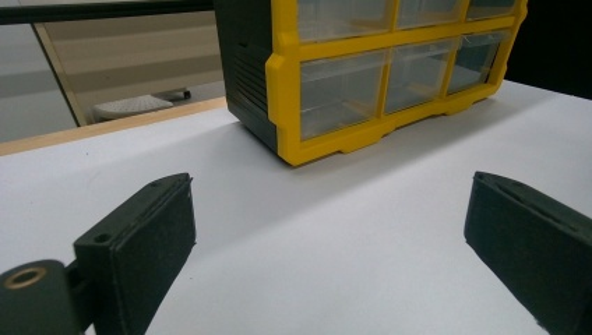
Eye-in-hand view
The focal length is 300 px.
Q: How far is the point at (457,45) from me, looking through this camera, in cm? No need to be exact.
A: 37 cm.
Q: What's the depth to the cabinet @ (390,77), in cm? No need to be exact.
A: 34 cm.
